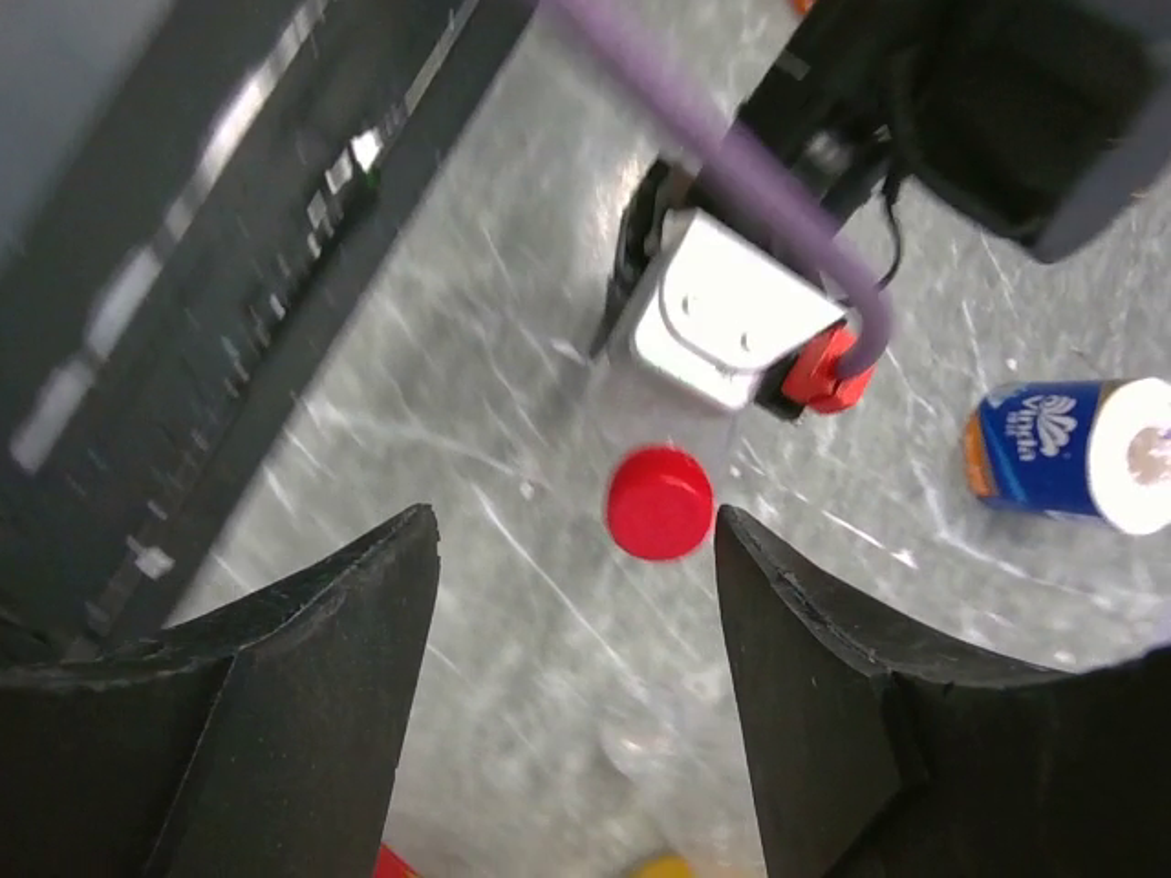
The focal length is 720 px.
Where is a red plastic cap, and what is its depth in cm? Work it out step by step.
Location: (661, 503)
Edges: (660, 447), (660, 560)
Size in pixels = 560 − 447 = 113 px
Physical size ≈ 3.2 cm
Distance = focal length × physical size / size in pixels = 720 × 3.2 / 113 = 20.4 cm
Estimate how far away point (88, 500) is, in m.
0.355
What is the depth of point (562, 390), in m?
0.437
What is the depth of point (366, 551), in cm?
11.5
